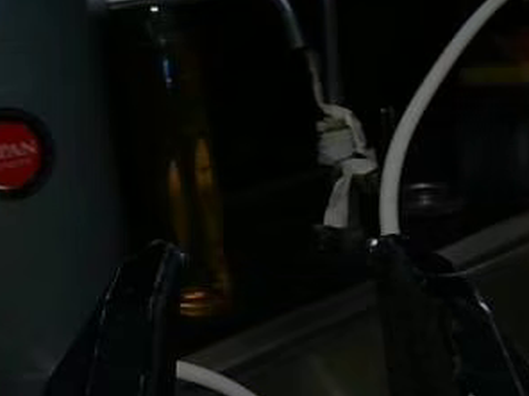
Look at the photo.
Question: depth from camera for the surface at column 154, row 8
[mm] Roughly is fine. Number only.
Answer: 484

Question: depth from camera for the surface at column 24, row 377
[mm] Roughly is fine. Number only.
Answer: 414

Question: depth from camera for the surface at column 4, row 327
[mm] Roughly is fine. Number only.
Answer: 410

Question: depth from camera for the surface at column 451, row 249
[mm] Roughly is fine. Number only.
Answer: 632

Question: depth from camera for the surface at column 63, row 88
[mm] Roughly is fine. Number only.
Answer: 396

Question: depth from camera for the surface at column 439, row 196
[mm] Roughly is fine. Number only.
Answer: 697

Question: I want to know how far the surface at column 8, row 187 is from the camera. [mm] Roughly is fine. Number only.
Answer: 391

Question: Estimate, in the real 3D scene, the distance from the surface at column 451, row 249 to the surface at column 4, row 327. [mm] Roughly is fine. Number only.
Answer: 381

